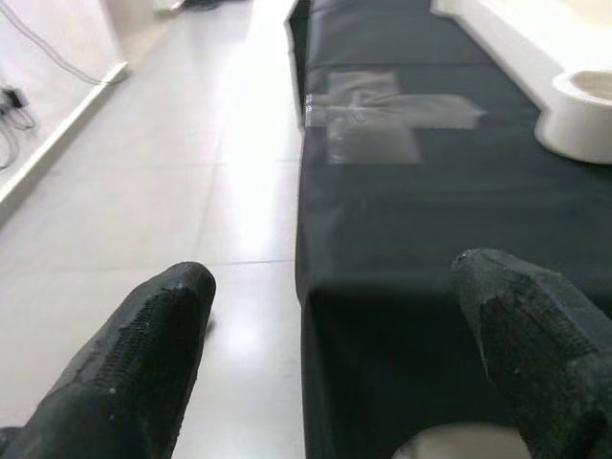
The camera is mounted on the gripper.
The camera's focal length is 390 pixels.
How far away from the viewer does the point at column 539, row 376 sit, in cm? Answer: In this image, the depth of the point at column 539, row 376 is roughly 6.7 cm.
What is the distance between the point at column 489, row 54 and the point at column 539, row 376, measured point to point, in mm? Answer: As the crow flies, the point at column 489, row 54 to the point at column 539, row 376 is 422 mm.
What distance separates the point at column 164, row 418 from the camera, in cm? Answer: Along the camera's viewing axis, the point at column 164, row 418 is 6.9 cm out.
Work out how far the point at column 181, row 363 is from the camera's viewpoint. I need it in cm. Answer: Seen from the camera, the point at column 181, row 363 lies at a depth of 7.8 cm.
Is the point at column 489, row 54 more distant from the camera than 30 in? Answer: No.
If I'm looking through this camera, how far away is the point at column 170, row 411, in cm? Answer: From where the picture was taken, the point at column 170, row 411 is about 7.1 cm away.
